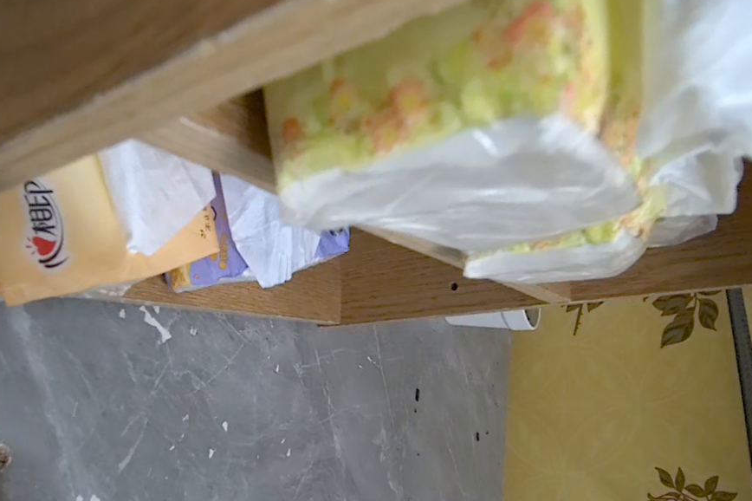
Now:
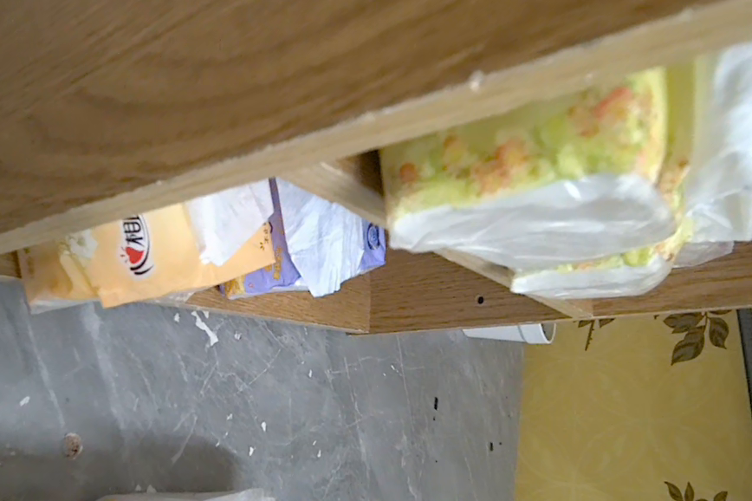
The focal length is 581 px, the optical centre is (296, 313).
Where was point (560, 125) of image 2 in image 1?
[464, 55]
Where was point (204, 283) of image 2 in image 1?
[134, 275]
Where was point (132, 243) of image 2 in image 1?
[42, 232]
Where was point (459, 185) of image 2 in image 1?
[349, 142]
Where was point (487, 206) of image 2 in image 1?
[385, 168]
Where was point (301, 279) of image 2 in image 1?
[249, 269]
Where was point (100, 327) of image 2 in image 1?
[31, 326]
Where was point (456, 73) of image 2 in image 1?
out of view
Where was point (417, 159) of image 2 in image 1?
[300, 112]
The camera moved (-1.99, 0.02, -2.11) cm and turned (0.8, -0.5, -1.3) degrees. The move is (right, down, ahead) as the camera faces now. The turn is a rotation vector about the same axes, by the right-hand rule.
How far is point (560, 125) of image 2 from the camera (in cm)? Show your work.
In image 1: (464, 55)
Lens distortion: small, but non-square pixels can throw off triangulation
Depth ≈ 9.0 cm
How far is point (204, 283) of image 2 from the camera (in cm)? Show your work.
In image 1: (134, 275)
Lens distortion: small
Without the rotation = (134, 275) rotated by (-0.8, 0.5, 1.3) degrees = (140, 280)
Disparity in x = 140 − 204 = -64 px
Pixels from centre = 140 − 296 = -156 px
Depth = (focal length × move right − pixels from centre × move ahead) / disparity = (581 × (-1.99) − (-156) × (-2.11)) / (-64) = (-1156.19 − 329.16) / (-64) = -1485.35 / (-64) = 23.2 cm
